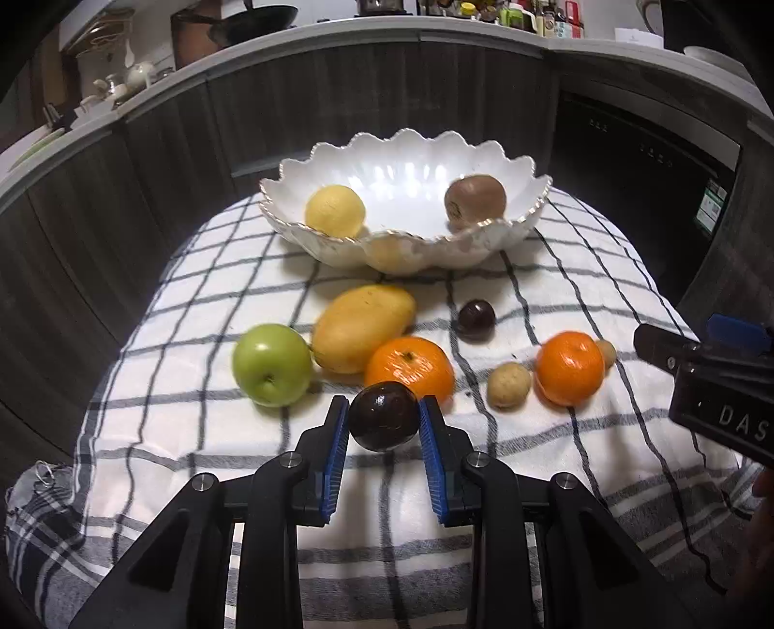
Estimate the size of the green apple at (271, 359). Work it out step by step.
True span: about 4.8 cm
Endpoints: (265, 323), (279, 408)
Span in the image = sqrt((279 - 265)^2 + (408 - 323)^2) = 86 px
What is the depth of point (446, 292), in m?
0.230
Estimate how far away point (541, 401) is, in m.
0.161
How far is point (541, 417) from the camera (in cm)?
15.3
